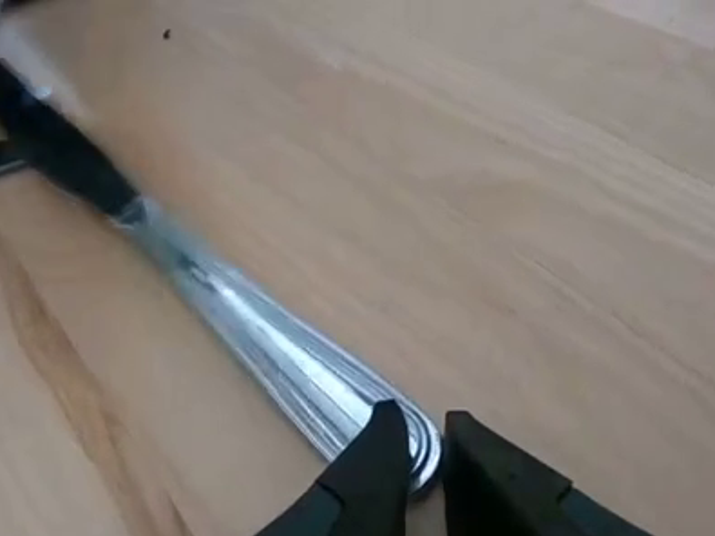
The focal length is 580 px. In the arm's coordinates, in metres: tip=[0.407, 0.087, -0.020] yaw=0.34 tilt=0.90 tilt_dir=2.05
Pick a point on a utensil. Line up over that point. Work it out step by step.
Utensil: at (248, 354)
Where the gripper would land: (424, 425)
Error right in the picture: about -0.033 m
Error up in the picture: about 0.014 m
Picture right, in the arm's axes = (cos(yaw), sin(yaw)) = (cos(0.34), sin(0.34)) = (0.943, 0.333)
Picture up, in the arm's axes = (-sin(yaw), cos(yaw)) = (-0.333, 0.943)
Move = error right * picture right + error up * picture up = -0.033 * (0.943, 0.333) + 0.014 * (-0.333, 0.943) = (-0.036, 0.002) m
Goal = tip + move = (0.407, 0.087) + (-0.036, 0.002) = (0.371, 0.089) m
Distance to move = sqrt((-0.036)^2 + 0.002^2) = 0.036 m
Lined up already (within 0.02 m)? 0.036 >= 0.02, so no
